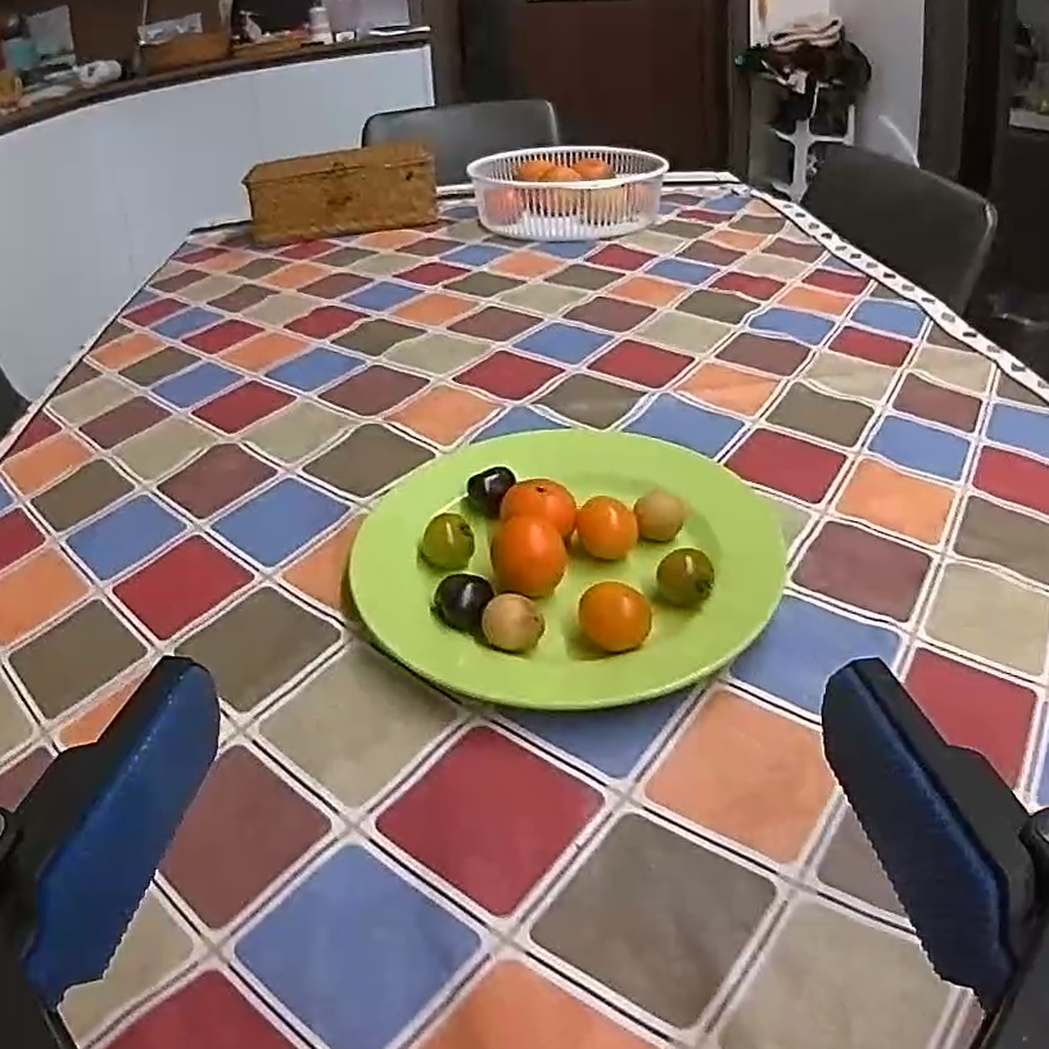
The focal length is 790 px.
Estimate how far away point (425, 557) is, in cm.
40.6
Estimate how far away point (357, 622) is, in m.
0.381
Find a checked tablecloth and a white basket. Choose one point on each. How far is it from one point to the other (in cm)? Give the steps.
Checked tablecloth: at (529, 925), depth: about 24.0 cm
White basket: at (568, 190), depth: about 88.6 cm
Difference in the image plane: about 46.7 cm
Depth difference = 88.6 - 24.0 = 64.6 cm
Total distance = sqrt(difference in the image plane^2 + depth difference^2) = sqrt(46.7^2 + 64.6^2) = 79.7 cm
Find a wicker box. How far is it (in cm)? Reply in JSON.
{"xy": [339, 190], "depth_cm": 98.3}
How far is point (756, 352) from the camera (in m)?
0.626
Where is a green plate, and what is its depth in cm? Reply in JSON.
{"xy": [699, 652], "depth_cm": 32.9}
